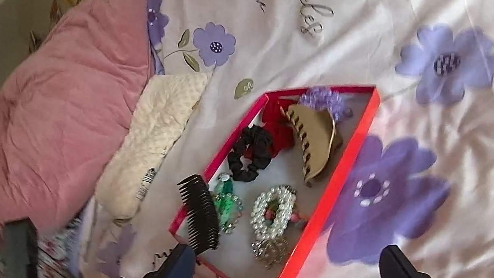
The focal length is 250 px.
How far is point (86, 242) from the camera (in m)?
0.53
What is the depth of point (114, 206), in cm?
46.8
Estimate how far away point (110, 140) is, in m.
0.57
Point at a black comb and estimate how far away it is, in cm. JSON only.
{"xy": [196, 197], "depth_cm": 33.7}
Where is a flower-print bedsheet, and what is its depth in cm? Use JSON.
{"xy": [428, 0], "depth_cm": 29.8}
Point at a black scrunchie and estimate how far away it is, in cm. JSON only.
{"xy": [253, 136], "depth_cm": 35.5}
